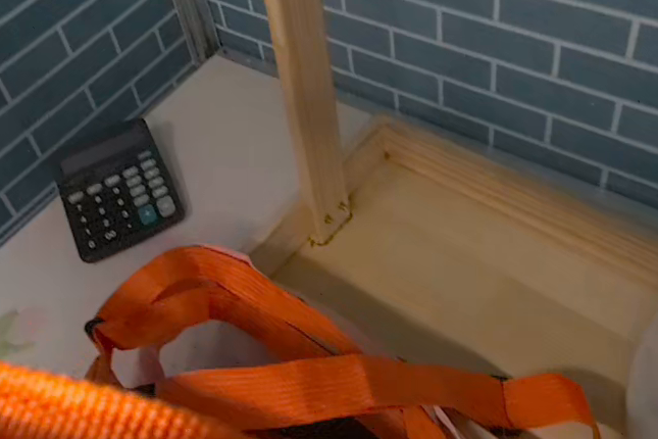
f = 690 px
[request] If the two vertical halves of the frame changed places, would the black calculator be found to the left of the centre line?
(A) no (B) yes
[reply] A
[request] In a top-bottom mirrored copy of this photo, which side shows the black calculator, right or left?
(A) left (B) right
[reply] A
